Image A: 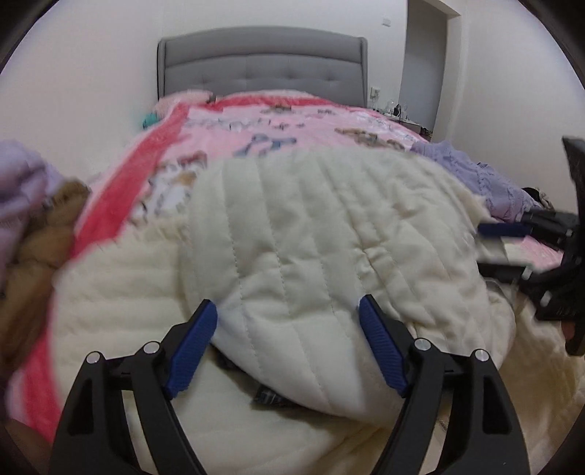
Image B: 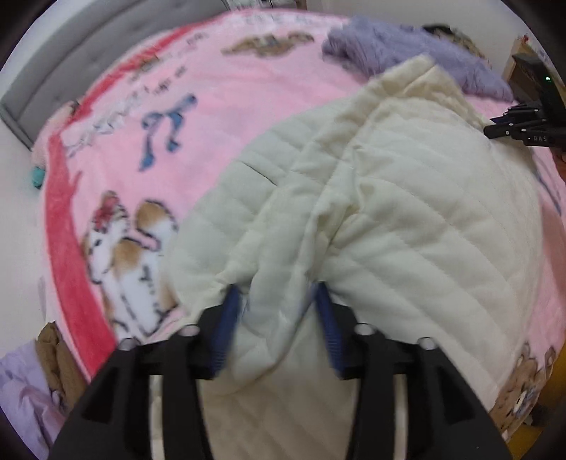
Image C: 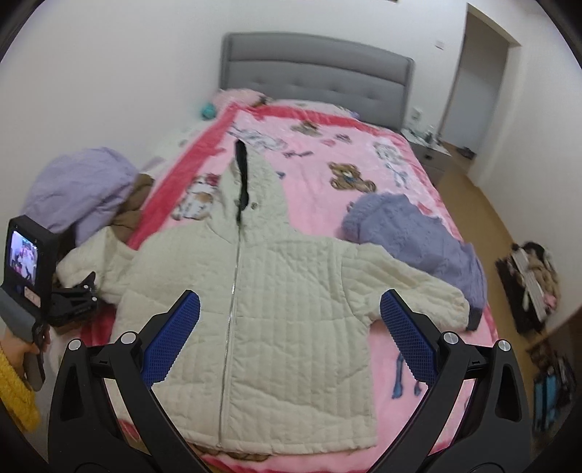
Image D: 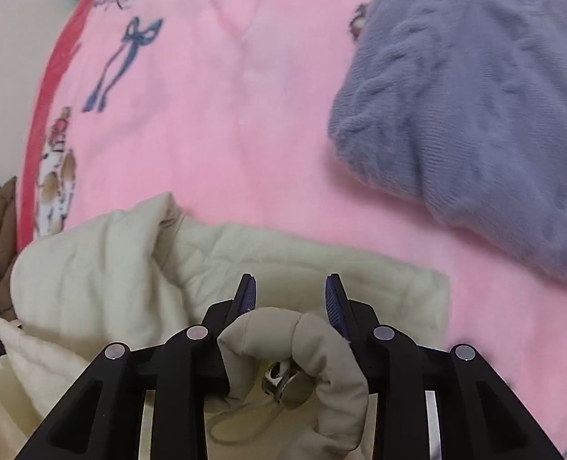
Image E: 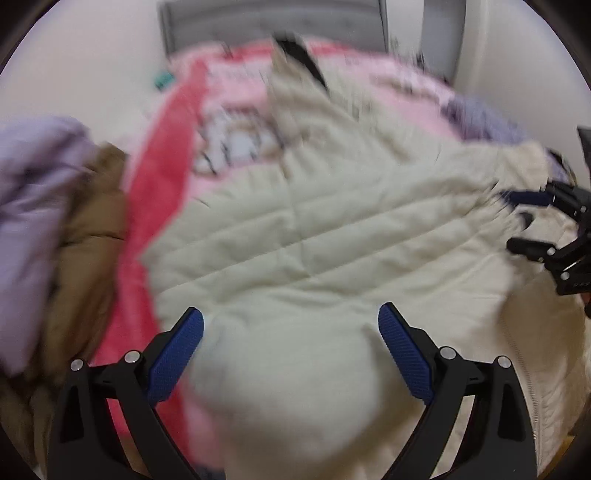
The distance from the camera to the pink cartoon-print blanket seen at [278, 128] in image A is sixty-five centimetres.
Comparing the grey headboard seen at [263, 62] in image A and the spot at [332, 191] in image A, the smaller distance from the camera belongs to the spot at [332, 191] in image A.
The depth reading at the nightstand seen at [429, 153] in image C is one hundred fifty-two centimetres.
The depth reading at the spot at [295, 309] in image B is eleven centimetres.
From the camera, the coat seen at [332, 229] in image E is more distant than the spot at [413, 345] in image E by seven centimetres.
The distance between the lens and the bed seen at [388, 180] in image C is ninety-one centimetres.
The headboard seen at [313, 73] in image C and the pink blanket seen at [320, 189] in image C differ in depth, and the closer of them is the pink blanket.
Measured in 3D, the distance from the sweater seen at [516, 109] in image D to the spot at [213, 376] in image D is twenty centimetres.
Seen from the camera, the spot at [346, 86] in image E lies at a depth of thirty-three centimetres.
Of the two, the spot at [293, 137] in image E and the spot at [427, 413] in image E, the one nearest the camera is the spot at [427, 413] in image E.
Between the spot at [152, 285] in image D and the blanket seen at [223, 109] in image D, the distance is sixteen centimetres.
